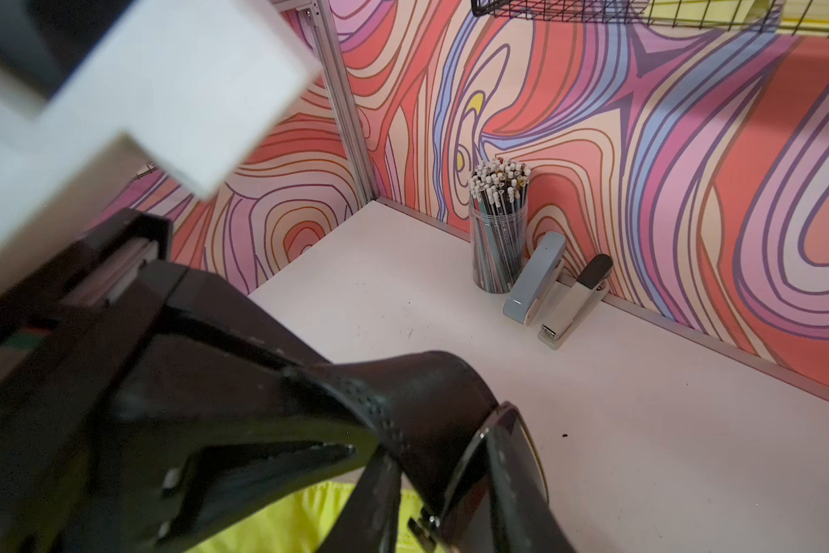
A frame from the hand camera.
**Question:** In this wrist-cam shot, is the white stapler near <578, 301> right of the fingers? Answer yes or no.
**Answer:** yes

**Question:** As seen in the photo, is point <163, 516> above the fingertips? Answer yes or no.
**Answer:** no

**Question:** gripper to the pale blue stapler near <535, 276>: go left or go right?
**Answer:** right

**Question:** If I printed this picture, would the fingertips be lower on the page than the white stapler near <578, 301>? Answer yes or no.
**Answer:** yes

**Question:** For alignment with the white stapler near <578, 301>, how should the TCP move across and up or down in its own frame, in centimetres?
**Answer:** 18.5 cm right; 17.5 cm down

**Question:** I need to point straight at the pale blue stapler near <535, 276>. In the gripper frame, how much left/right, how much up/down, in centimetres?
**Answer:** 12.9 cm right; 15.5 cm down

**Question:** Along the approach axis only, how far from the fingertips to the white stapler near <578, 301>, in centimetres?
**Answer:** 33.7 cm

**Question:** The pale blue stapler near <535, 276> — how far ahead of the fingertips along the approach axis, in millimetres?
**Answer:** 371 mm

